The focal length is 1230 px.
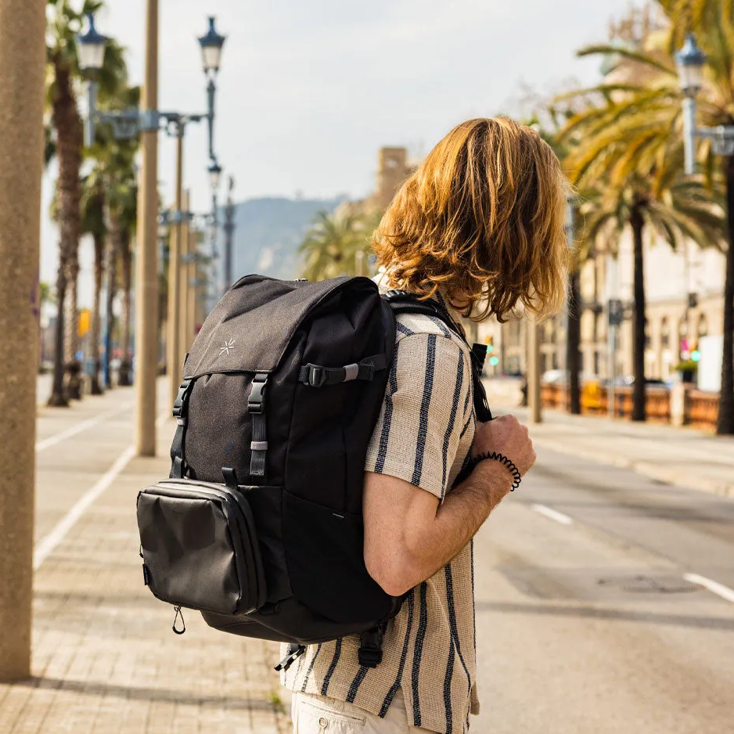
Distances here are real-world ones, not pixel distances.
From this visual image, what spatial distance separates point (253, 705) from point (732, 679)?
105 inches

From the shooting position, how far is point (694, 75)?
18363mm

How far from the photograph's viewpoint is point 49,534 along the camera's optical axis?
35.7 feet

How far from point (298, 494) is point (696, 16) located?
812 inches

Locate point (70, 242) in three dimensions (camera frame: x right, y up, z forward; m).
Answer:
(-9.48, 3.99, 39.47)

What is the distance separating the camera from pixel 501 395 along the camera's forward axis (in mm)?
59196

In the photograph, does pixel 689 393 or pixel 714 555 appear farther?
pixel 689 393

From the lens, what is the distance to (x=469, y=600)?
2219 millimetres

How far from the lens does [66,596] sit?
7837mm

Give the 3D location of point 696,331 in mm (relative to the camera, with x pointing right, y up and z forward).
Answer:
(20129, 2174, 74508)

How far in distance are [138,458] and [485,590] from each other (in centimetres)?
1078

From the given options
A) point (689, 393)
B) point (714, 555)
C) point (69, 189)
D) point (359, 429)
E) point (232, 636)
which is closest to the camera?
point (359, 429)

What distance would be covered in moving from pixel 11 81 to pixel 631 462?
16.8 m

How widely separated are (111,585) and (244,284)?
636 centimetres

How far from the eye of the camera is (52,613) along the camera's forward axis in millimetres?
7282

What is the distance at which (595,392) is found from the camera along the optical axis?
43047 millimetres

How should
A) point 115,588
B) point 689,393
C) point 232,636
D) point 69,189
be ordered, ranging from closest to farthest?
point 232,636 → point 115,588 → point 689,393 → point 69,189

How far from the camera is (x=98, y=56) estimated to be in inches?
825

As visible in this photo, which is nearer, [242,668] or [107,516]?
[242,668]

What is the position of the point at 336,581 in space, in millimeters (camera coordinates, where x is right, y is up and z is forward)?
(-49, -343, 1961)

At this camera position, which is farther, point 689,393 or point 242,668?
point 689,393

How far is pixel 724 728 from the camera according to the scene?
219 inches

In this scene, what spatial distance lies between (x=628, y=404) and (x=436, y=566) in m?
37.1
